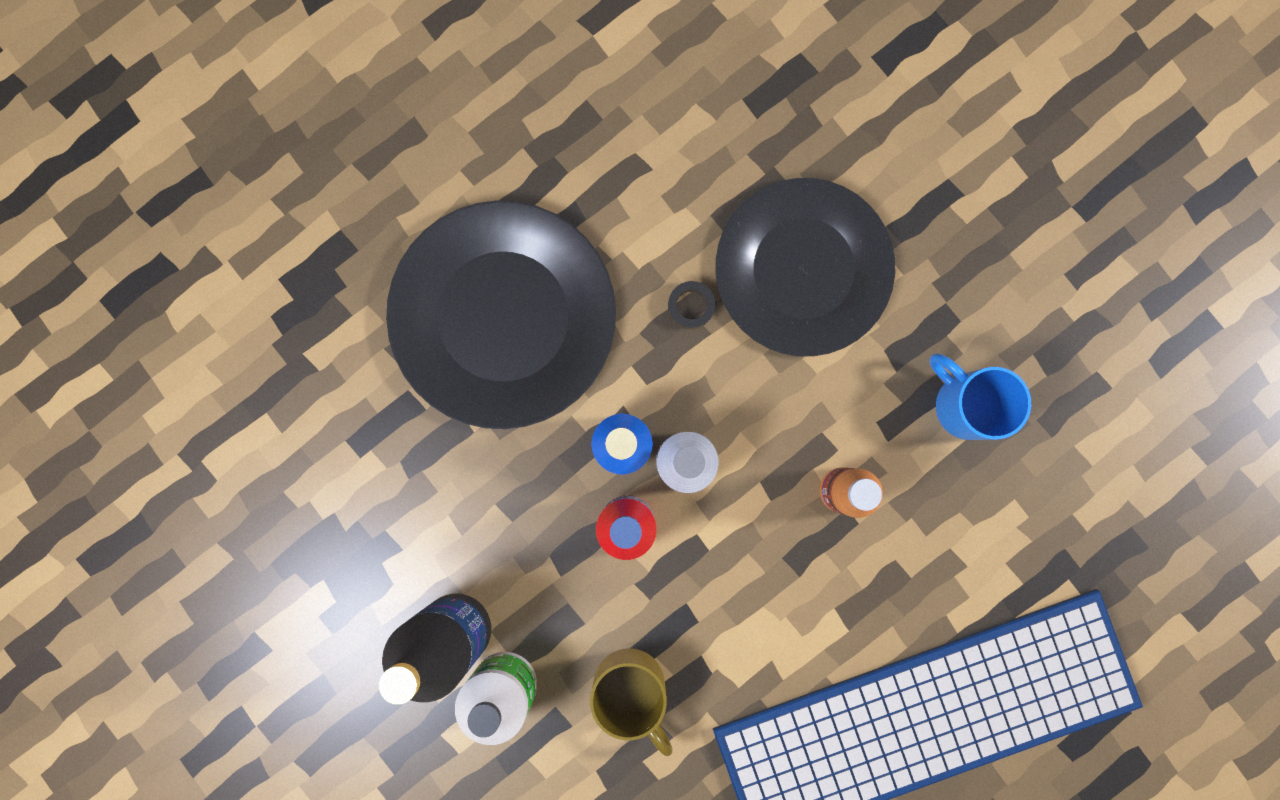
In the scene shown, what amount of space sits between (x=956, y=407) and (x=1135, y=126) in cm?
38.7

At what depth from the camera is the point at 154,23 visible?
1.284 meters

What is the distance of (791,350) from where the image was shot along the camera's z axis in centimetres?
125.5

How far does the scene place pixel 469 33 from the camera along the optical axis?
1284 mm

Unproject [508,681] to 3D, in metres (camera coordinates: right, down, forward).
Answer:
(-0.126, 0.270, 1.133)

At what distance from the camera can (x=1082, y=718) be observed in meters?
1.238

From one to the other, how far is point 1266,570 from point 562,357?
785 millimetres

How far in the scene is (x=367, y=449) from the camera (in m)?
1.264

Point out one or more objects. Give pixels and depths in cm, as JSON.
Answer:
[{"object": "bottle", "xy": [496, 698], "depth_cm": 111.0}, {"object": "keyboard", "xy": [937, 710], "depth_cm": 123.5}]

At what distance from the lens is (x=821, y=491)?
1.250m

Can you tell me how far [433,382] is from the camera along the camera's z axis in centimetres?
125.2

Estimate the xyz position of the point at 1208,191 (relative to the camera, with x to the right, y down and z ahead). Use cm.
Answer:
(61.5, -22.6, 127.6)

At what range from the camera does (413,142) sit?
4.194ft

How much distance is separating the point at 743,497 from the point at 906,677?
253 mm

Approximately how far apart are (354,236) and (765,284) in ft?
1.464
